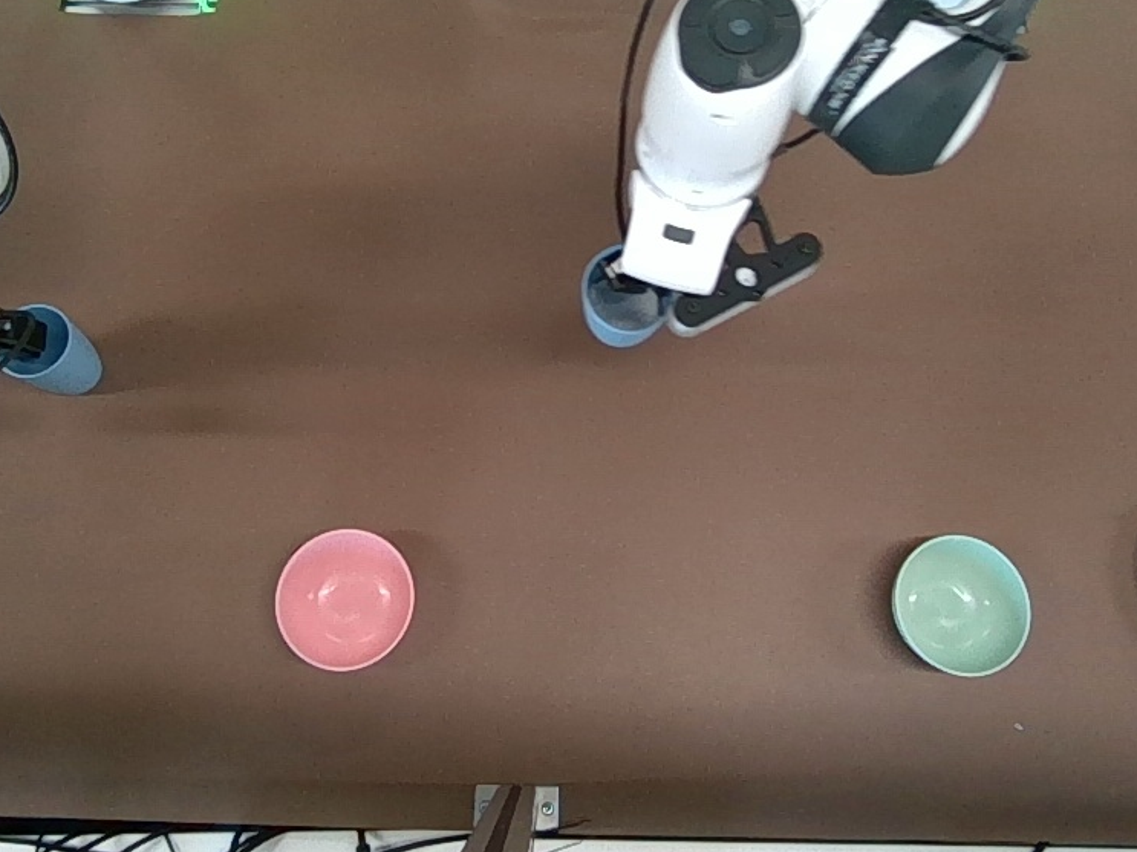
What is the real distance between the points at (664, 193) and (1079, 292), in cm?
72.3
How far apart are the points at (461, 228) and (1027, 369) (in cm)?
65.5
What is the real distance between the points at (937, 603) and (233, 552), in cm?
72.4
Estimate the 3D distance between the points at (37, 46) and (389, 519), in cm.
74.6
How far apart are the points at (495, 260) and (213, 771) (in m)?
0.605
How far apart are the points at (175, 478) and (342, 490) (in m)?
0.180
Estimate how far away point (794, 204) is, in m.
1.166
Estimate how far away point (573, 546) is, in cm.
104.0
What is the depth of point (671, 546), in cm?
103.9
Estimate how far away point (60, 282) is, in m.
1.134
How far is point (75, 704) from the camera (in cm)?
98.9
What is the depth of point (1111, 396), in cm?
109.0
